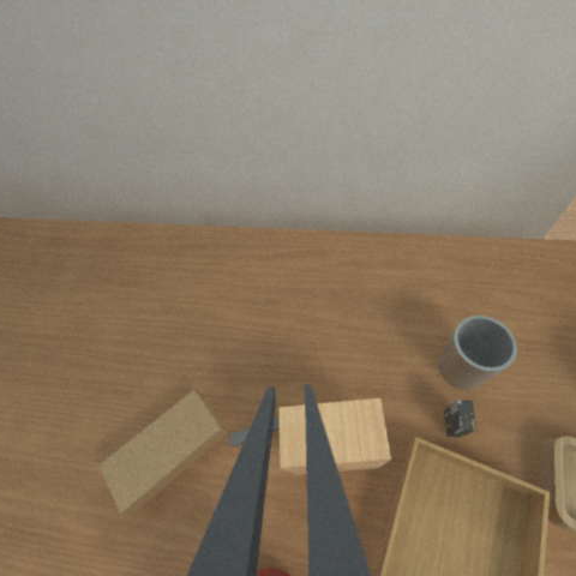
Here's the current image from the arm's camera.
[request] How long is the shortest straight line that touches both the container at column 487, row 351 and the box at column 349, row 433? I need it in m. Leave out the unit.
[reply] 0.10
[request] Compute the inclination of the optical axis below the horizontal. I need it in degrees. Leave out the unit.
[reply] 58
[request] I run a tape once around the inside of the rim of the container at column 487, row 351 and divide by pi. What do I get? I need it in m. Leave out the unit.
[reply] 0.06
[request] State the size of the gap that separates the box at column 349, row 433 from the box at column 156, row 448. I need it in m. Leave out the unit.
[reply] 0.08
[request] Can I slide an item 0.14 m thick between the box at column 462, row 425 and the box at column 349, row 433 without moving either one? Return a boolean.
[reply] False
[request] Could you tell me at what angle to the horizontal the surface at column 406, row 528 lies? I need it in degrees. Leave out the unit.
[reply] 0
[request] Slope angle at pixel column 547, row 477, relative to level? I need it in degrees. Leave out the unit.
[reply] 90
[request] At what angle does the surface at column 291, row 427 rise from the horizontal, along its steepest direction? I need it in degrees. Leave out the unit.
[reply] 0
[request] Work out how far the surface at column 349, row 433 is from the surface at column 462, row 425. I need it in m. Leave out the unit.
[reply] 0.13
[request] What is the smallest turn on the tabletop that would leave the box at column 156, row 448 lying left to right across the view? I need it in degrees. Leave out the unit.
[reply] 39
